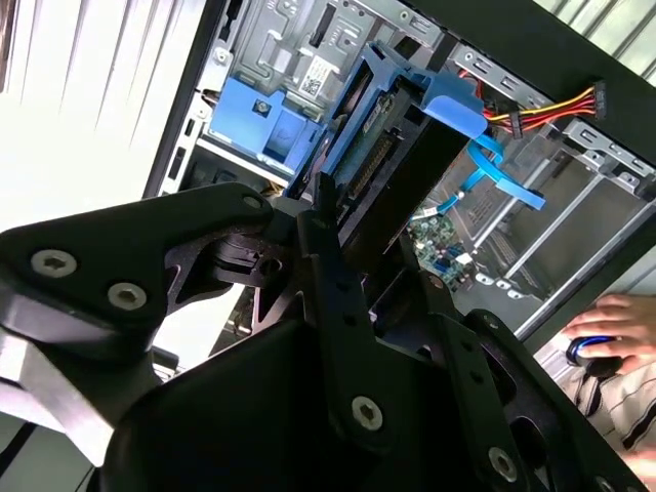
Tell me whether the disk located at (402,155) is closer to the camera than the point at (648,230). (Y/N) Y
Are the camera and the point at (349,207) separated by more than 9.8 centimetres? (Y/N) Y
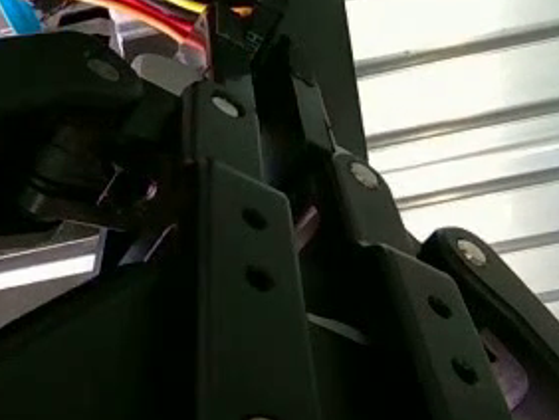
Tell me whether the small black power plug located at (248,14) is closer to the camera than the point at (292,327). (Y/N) N
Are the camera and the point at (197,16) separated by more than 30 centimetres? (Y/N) N
